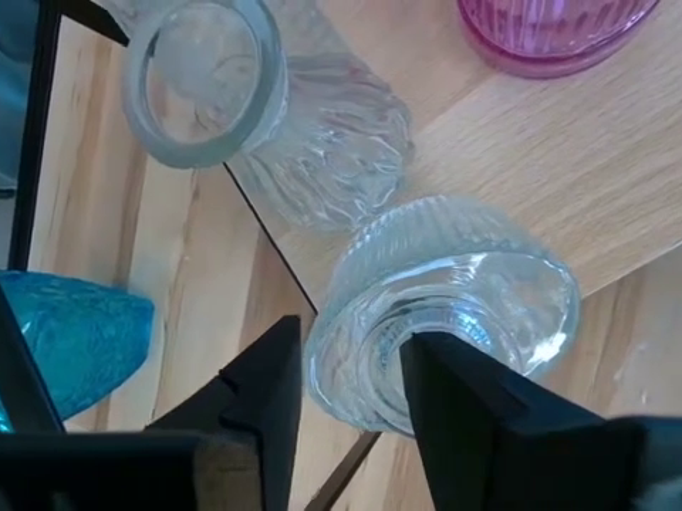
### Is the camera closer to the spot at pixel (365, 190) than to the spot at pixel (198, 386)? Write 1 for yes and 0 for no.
1

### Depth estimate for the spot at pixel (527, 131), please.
Depth: 175 mm.

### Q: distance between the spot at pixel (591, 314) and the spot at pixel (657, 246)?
Estimated: 55 mm.

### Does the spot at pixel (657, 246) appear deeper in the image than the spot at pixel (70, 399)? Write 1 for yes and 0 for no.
0

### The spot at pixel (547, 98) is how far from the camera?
173 mm.

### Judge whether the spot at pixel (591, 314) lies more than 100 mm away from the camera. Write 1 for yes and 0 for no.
1

